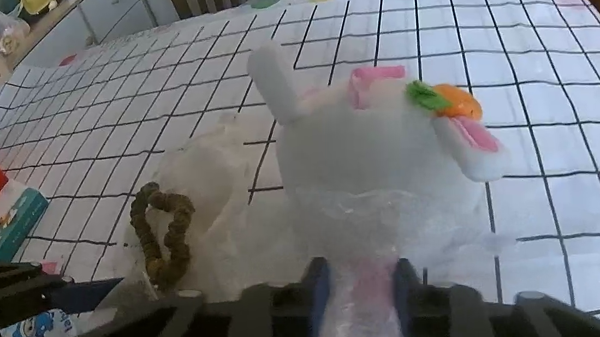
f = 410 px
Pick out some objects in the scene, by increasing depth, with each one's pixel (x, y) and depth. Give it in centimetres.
1. white bunny plush toy: [381, 164], 16.6 cm
2. brown scrunchie: [164, 275], 21.4 cm
3. white cabinet: [71, 35], 78.0 cm

